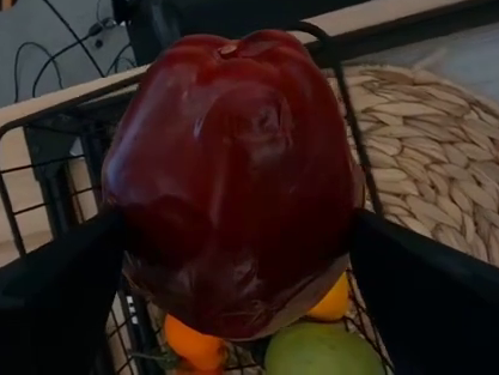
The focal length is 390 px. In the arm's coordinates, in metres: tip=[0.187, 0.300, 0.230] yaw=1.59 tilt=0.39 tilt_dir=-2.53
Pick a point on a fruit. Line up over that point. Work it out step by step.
Fruit: at (311, 349)
Going straight down, the gripper lands at: (241, 230)
Offset right in the picture ≈ 0.024 m
Offset up in the picture ≈ -0.106 m
Picture right, in the arm's axes = (cos(yaw), sin(yaw)) = (cos(1.59), sin(1.59)) = (-0.019, 1.000)
Picture up, in the arm's axes = (-sin(yaw), cos(yaw)) = (-1.000, -0.019)
Move = offset right · picture right + offset up · picture up = 0.024 · (-0.019, 1.000) + (-0.106) · (-1.000, -0.019) = (0.106, 0.026) m
Target = tip + move = (0.187, 0.300) + (0.106, 0.026) = (0.293, 0.326) m
Distance to move = √(0.106² + 0.026²) = 0.109 m
Lined up to begin with (within 0.02 m)? 0.109 ≥ 0.02, so no
